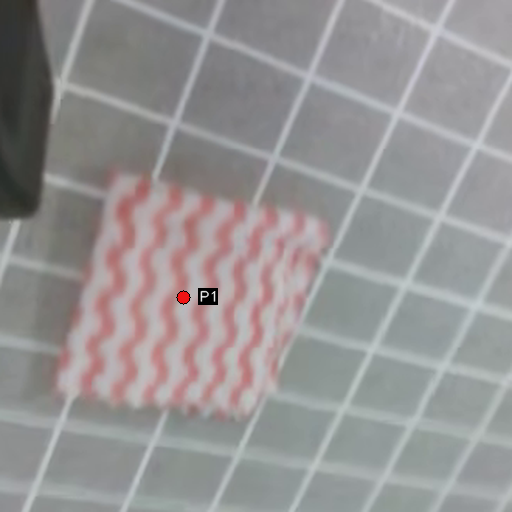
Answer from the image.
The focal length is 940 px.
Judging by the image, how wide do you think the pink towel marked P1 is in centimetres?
about 10.6cm
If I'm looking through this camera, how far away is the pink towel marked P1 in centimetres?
about 43.7cm
